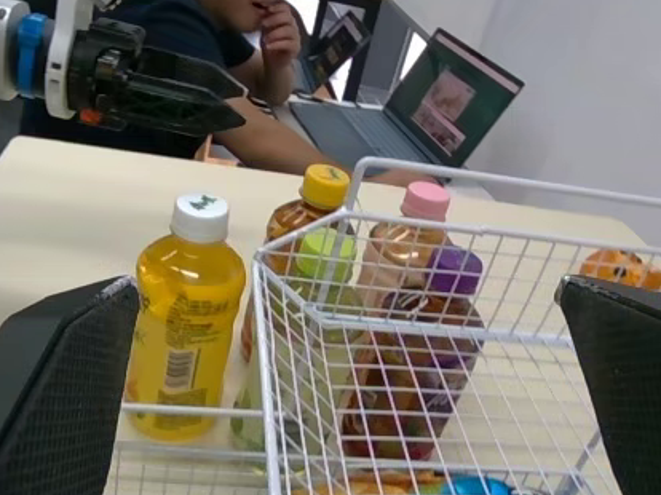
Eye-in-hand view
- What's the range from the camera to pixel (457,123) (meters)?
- 1.206 meters
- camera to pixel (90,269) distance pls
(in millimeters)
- 507 millimeters
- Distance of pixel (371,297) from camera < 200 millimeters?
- nope
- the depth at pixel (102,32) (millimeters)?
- 359 millimeters
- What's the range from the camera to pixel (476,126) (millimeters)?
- 1166 millimeters
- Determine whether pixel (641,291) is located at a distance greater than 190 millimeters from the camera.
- nope
